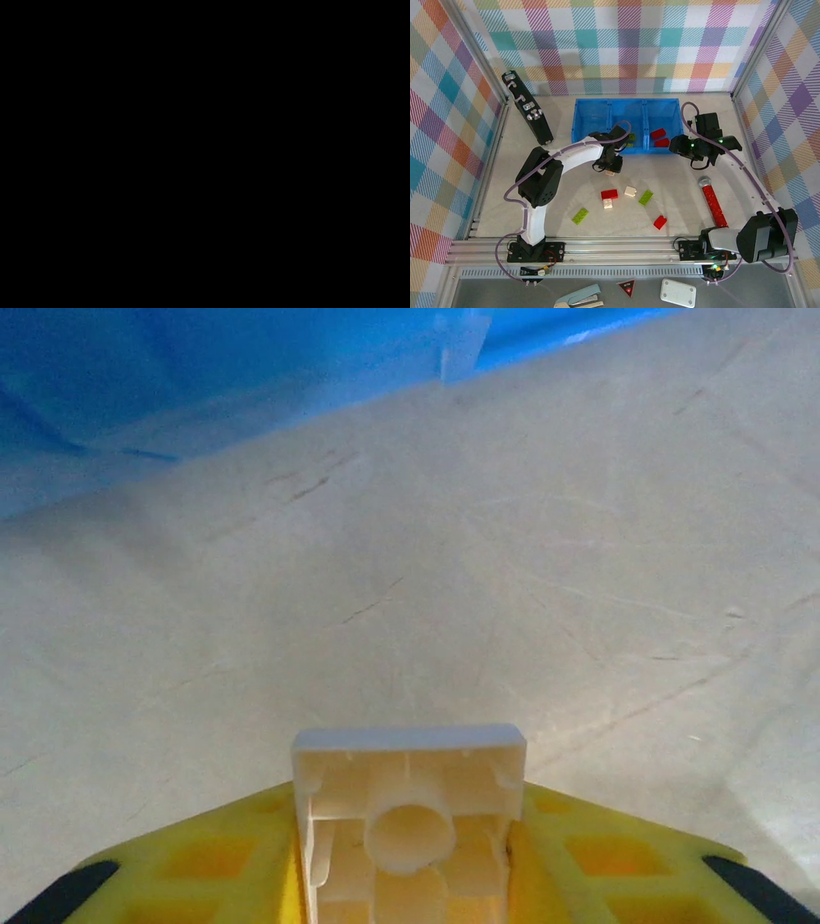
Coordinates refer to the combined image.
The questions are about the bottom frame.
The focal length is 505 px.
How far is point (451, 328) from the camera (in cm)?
9.3
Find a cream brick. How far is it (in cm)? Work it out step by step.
Location: (407, 785)
Edge pixels: (299, 824), (512, 824)
Size in the image = 512 - 299 = 213 px
Real size: about 3.1 cm
Distance = focal length * real size / size in the image = 505 * 3.1 / 213 = 7.3 cm
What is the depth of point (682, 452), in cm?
10.2
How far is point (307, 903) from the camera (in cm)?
7.4
